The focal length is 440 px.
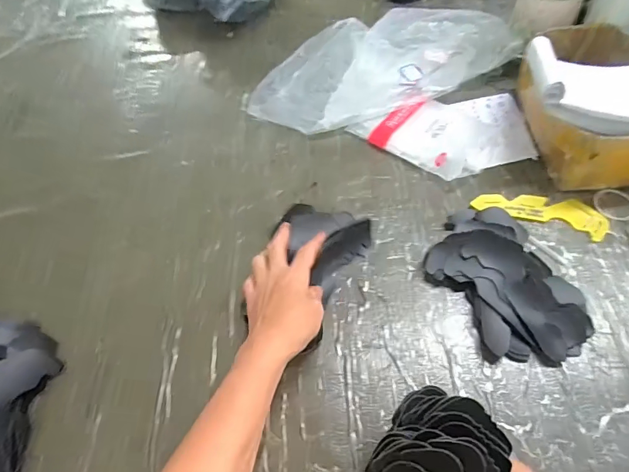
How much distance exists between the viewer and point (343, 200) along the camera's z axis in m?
0.540

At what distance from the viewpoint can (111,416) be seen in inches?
16.53

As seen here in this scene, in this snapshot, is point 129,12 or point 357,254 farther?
point 129,12

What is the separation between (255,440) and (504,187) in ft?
1.322

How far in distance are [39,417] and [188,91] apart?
46.4 centimetres

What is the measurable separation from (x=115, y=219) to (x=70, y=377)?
0.187 metres

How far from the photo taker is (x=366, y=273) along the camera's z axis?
0.487 meters

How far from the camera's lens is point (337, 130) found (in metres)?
0.607

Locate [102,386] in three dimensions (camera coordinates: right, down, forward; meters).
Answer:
(-0.211, 0.150, 0.440)

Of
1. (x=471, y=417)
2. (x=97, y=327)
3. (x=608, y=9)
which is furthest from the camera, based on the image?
(x=608, y=9)

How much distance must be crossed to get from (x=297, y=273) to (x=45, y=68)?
581 mm

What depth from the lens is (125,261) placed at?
0.512 m

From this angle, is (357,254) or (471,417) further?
(357,254)

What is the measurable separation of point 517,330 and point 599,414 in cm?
9.6

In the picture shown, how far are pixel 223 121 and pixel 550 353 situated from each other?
19.57 inches

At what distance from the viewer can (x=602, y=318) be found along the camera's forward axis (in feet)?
1.413

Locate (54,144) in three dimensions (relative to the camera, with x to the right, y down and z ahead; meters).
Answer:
(-0.356, -0.125, 0.607)

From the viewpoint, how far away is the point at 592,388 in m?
0.397

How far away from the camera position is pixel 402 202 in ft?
1.750

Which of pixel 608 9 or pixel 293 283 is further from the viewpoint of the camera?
pixel 608 9

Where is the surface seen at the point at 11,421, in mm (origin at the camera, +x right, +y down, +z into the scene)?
(-280, 171, 411)

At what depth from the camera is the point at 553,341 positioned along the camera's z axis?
0.417 metres

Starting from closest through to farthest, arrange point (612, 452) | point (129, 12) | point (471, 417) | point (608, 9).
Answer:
point (471, 417) → point (612, 452) → point (608, 9) → point (129, 12)
